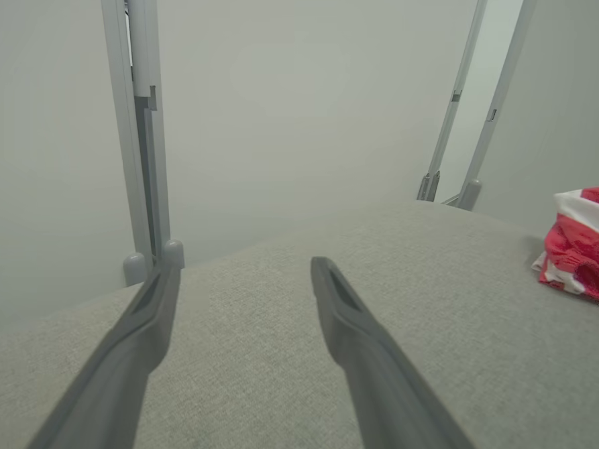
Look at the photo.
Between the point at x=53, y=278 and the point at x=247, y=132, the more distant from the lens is the point at x=247, y=132.
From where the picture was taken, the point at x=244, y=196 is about twenty-seven inches away.
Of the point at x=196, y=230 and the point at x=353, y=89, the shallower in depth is the point at x=196, y=230.
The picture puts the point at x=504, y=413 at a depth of eight inches.
